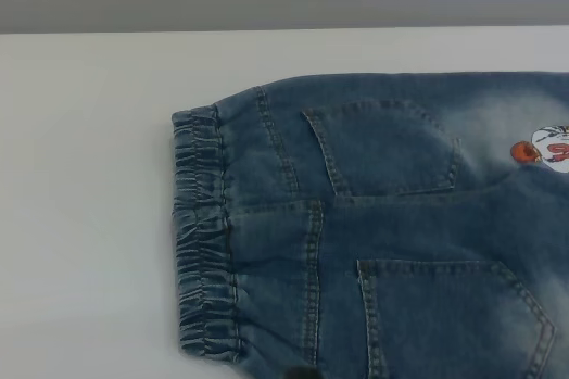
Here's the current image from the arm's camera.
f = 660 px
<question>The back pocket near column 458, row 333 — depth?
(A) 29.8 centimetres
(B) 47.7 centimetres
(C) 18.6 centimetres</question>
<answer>(B) 47.7 centimetres</answer>
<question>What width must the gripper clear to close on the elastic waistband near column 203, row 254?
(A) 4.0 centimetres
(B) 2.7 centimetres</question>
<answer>(A) 4.0 centimetres</answer>
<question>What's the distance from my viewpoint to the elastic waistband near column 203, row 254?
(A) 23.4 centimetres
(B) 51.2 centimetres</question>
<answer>(B) 51.2 centimetres</answer>
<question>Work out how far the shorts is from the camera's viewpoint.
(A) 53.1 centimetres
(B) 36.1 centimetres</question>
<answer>(A) 53.1 centimetres</answer>
